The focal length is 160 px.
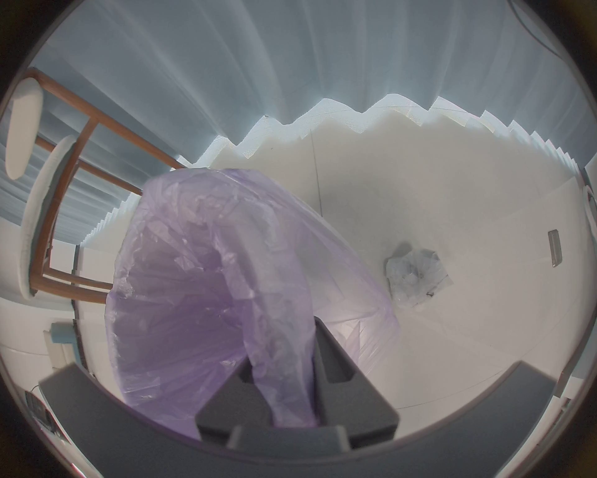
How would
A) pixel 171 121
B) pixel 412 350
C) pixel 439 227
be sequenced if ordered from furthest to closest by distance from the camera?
pixel 171 121, pixel 439 227, pixel 412 350

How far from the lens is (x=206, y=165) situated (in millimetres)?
488

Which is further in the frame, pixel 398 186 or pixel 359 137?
pixel 359 137

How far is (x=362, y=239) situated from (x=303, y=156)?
10.02 inches

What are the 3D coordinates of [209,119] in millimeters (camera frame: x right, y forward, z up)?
(-238, 339, 323)

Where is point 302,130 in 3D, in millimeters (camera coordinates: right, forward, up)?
(15, 405, 308)

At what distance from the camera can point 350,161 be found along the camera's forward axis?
0.35 m

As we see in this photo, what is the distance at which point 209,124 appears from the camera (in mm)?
422

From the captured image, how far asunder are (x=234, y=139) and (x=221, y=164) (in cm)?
9.3

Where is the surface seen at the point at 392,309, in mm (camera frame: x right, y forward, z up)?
(179, 262, -134)

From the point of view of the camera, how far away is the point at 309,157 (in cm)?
38.4

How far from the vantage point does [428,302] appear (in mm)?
240

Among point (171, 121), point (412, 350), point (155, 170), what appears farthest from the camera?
point (155, 170)

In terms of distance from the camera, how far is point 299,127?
1.344 ft

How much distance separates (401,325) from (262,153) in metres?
0.53

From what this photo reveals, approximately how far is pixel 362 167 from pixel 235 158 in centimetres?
36.9

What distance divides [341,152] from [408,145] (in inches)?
6.99

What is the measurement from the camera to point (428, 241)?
27.1 centimetres

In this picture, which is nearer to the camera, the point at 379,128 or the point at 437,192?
the point at 437,192

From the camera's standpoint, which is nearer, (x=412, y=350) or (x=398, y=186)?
(x=412, y=350)

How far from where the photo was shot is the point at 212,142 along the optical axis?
48.5cm

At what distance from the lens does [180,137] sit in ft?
1.25

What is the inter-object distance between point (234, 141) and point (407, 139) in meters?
0.49
